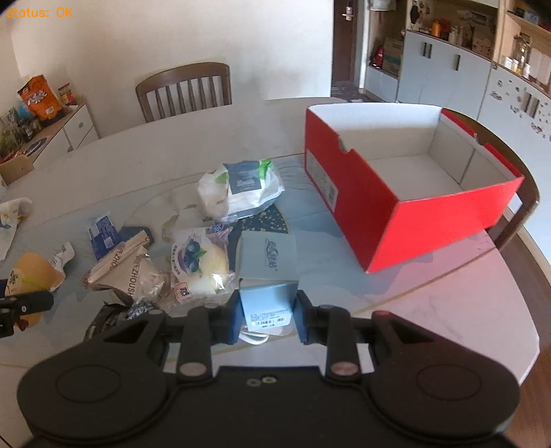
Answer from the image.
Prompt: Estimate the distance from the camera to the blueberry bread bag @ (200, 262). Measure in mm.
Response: Somewhere near 247 millimetres.

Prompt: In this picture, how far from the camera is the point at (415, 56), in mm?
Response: Close to 1650 millimetres.

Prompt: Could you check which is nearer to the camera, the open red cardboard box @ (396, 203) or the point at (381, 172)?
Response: The open red cardboard box @ (396, 203) is the nearer one.

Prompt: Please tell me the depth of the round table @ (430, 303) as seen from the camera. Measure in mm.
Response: About 245 millimetres from the camera.

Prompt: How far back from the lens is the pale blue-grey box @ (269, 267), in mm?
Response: About 120 millimetres from the camera.

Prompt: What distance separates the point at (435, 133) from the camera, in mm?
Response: The point at (435, 133) sits about 394 millimetres away.

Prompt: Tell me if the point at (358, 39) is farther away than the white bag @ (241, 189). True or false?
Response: true

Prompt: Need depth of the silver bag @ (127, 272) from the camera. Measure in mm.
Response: I'd say 231 millimetres.

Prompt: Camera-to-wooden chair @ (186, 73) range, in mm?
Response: About 977 millimetres.

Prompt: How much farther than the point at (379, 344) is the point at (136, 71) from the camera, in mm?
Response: by 844 millimetres

